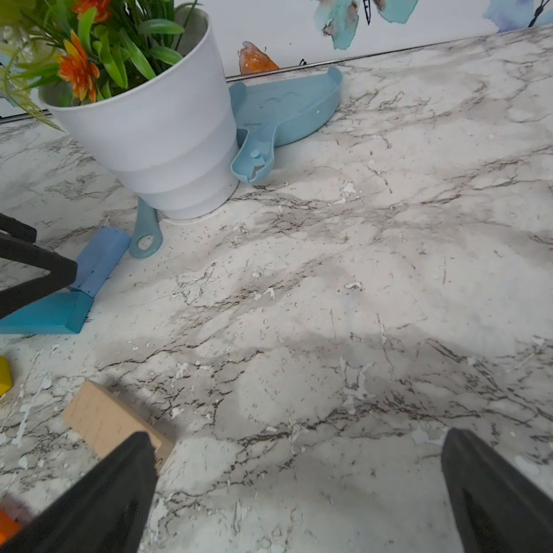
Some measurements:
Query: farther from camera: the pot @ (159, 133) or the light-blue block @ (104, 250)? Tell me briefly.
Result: It's the light-blue block.
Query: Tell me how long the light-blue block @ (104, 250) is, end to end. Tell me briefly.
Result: Probably 0.059 m.
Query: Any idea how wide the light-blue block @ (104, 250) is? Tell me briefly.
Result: Around 0.031 m across.
